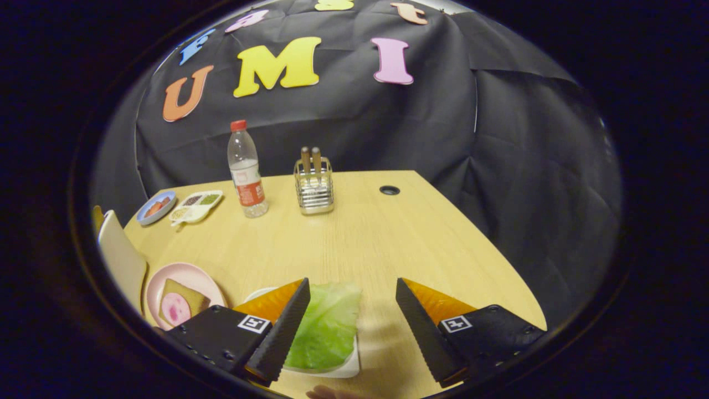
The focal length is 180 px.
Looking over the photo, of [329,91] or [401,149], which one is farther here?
[401,149]

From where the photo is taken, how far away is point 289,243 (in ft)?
0.963

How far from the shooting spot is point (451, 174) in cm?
73.9

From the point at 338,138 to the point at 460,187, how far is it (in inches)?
23.65

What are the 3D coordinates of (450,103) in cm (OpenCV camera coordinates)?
(38.2, -47.9, 56.7)

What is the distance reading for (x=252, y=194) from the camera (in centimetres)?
32.6

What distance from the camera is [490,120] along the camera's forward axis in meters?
0.501

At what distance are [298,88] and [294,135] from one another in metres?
0.221

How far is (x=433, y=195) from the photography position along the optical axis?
0.446 meters

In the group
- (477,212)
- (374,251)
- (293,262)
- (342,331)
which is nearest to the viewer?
(342,331)

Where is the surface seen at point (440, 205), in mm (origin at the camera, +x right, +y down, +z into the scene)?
(196, 9, 401)

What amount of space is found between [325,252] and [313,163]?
175mm

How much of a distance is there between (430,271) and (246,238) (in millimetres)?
337

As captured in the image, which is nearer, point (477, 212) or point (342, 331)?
point (342, 331)

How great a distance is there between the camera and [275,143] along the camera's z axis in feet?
1.935

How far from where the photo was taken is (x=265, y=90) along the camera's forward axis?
0.473 metres

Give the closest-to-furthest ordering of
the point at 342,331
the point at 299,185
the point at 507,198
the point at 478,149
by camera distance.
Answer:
the point at 342,331, the point at 299,185, the point at 507,198, the point at 478,149

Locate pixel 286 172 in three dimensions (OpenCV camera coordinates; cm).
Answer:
(-29.2, -13.9, 65.9)

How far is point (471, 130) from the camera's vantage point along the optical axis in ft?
2.001

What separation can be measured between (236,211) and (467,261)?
1.683 ft

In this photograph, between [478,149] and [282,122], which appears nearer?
[282,122]

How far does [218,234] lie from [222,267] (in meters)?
0.110

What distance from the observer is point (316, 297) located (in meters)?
0.193
